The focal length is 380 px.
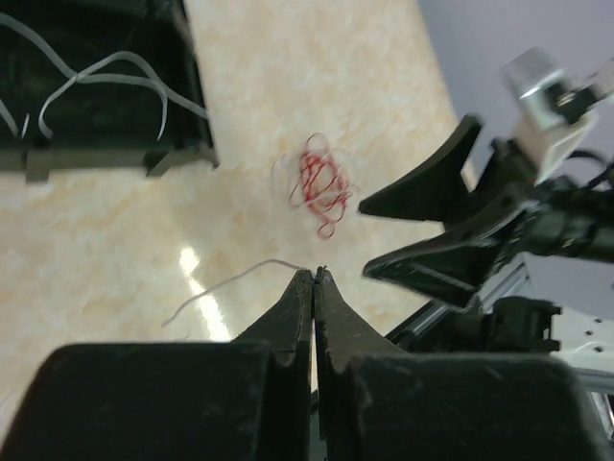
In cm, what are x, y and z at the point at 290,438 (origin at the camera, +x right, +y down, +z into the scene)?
(-0.4, 3.5, 6.2)

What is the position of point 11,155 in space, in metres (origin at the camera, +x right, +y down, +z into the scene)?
(-0.196, -0.049, 0.241)

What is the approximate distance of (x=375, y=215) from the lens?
0.345 meters

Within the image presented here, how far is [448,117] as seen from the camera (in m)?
0.699

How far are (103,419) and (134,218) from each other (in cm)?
33.6

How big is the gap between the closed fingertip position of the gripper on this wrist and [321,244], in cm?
31.1

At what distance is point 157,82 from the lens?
351mm

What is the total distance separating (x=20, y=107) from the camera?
0.958 feet

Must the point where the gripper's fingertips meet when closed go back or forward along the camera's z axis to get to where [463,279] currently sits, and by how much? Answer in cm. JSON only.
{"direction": "forward", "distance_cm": 11.3}

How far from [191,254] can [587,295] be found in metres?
0.734

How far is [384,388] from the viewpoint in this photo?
1.24 inches

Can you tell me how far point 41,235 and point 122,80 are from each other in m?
0.156

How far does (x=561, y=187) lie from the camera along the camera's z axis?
26.7cm

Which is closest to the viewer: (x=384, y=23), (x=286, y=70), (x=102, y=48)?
(x=102, y=48)

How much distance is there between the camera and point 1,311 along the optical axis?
0.879ft

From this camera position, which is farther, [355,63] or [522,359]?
[355,63]

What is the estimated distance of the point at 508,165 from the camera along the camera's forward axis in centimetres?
25.3

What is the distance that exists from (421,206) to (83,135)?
29.9 cm

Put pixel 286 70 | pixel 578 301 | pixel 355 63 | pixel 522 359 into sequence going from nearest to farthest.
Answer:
pixel 522 359 < pixel 286 70 < pixel 355 63 < pixel 578 301

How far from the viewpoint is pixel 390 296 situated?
0.521 meters

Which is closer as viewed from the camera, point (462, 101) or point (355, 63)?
point (355, 63)

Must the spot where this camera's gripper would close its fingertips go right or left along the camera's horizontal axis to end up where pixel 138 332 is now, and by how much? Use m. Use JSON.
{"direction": "left", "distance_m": 0.150}

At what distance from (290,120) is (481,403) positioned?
460 mm

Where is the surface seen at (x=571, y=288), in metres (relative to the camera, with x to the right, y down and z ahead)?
(0.506, 0.112, 0.723)

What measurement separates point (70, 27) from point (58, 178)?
119 millimetres

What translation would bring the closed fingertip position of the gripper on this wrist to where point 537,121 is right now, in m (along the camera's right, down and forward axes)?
(0.138, -0.086, 0.078)

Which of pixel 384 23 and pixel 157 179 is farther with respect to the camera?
pixel 384 23
